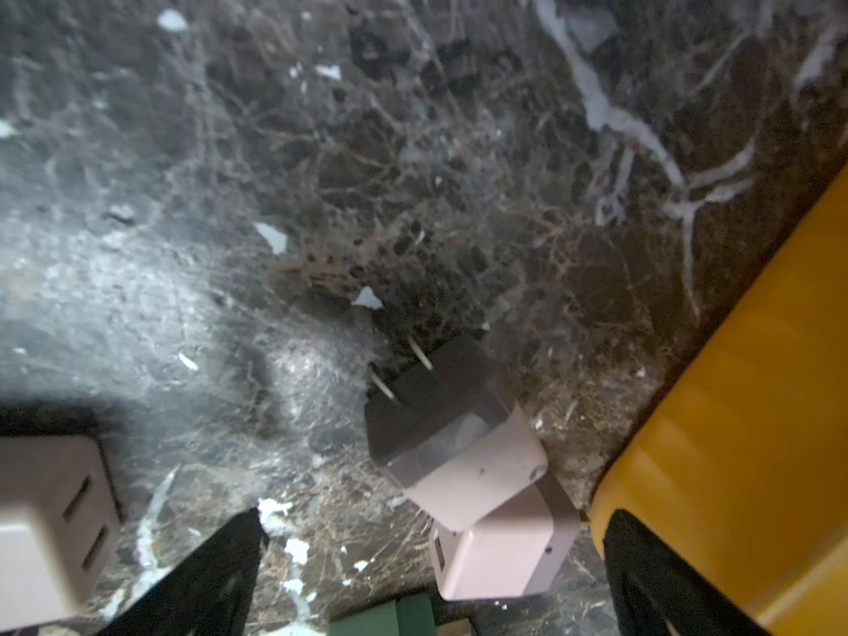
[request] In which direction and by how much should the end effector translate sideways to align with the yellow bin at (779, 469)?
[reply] Right 10.1 centimetres
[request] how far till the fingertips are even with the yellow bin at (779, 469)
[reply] Approx. 1.2 centimetres
